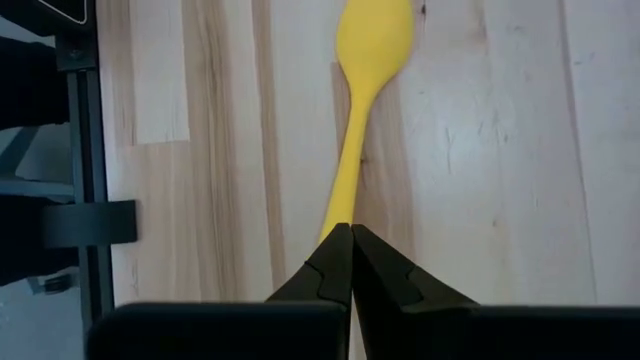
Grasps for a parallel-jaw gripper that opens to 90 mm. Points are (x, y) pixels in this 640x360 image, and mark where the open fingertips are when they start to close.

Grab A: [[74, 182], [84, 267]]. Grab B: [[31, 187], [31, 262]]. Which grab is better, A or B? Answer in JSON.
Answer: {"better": "A", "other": "misses"}

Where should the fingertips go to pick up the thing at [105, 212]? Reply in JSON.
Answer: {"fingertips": [[84, 184], [88, 264]]}

